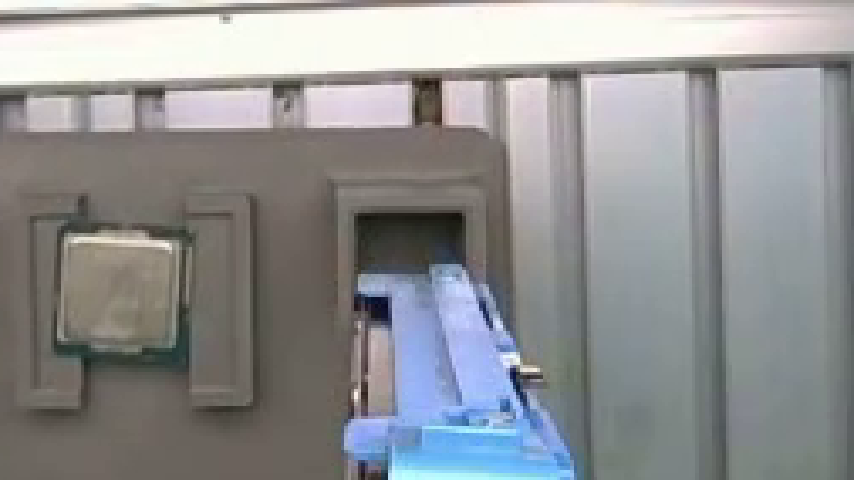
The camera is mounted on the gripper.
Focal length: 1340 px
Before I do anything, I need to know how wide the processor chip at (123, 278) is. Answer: approximately 1.4 inches
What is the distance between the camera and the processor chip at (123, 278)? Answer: approximately 14.4 inches
